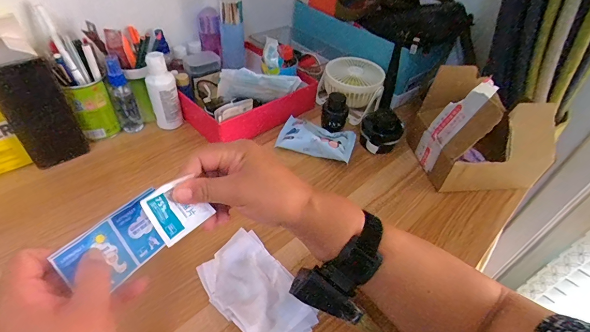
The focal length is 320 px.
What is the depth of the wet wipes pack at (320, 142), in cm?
55.4
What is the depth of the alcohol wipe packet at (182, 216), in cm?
27.5
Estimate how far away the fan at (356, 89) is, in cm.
63.0
